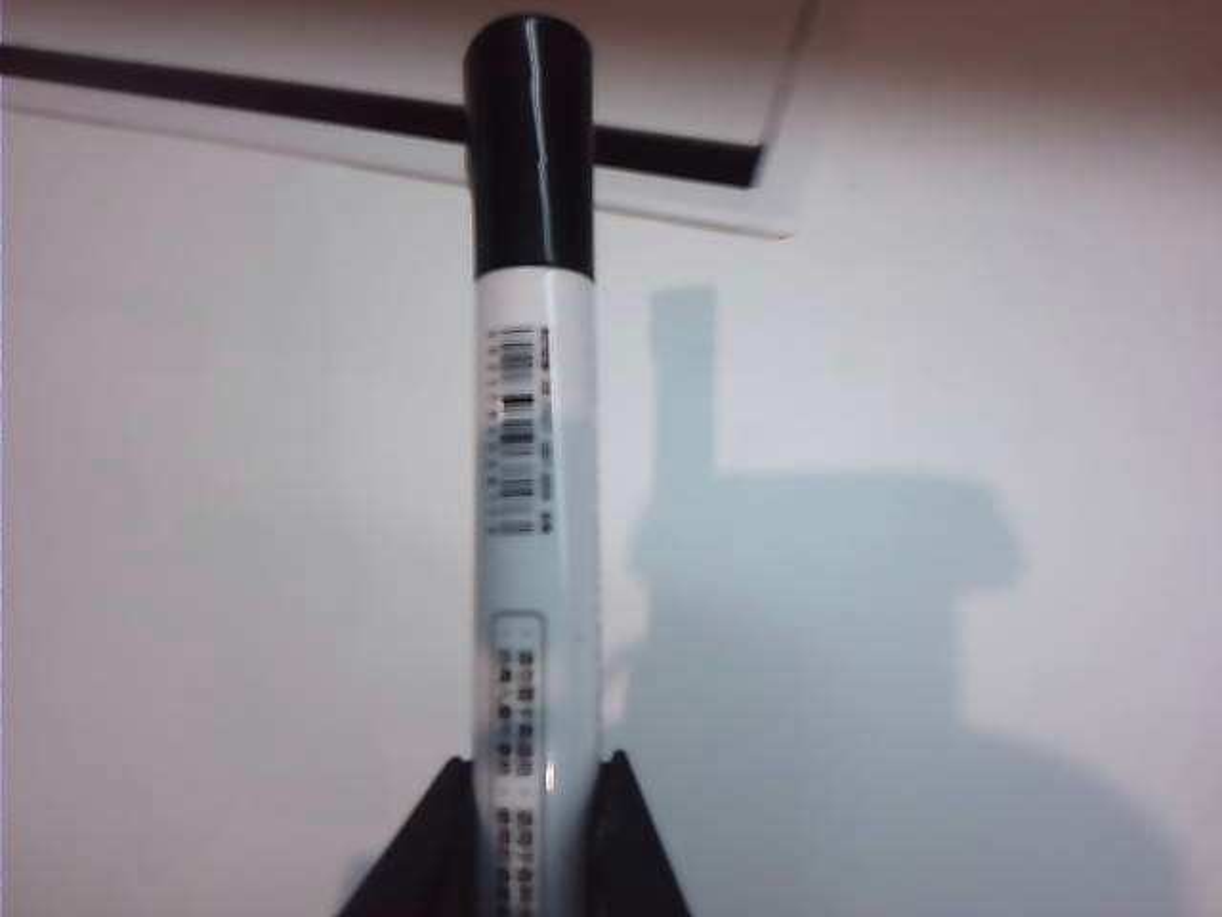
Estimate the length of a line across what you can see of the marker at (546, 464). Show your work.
Real span ≈ 1.4 cm
Edges: (476, 466), (597, 464)
Span in the image = sqrt((597 - 476)^2 + (466 - 464)^2) = 121 px
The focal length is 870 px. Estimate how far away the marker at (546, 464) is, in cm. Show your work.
Depth = focal length * real span / span in the image = 870 * 1.4 / 121 = 10.1 cm
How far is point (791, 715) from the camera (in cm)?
18.8
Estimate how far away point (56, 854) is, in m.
0.211
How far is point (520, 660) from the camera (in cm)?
9.3
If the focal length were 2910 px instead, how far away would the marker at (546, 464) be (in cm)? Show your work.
Depth = focal length * real span / span in the image = 2910 * 1.4 / 121 = 33.7 cm
